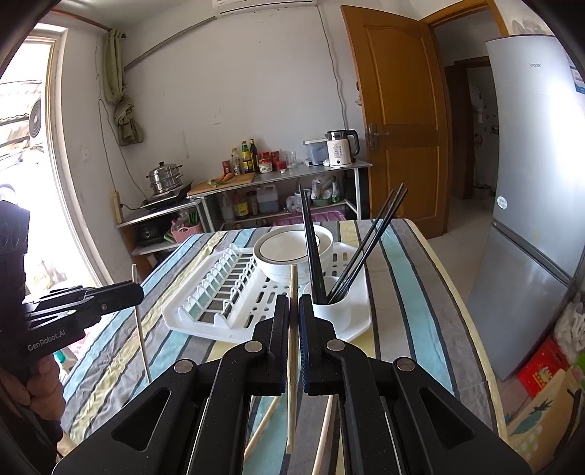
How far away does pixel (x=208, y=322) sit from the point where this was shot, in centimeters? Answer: Pixel (x=208, y=322) sits about 37.2 cm away.
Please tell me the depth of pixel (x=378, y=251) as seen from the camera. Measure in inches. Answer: Maybe 19.6 in.
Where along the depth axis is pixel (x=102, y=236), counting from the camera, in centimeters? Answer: 115.2 cm.
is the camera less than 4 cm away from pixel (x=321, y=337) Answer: No
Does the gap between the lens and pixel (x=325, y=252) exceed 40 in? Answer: No
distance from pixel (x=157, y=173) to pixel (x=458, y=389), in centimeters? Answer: Straight line: 177.7 cm.
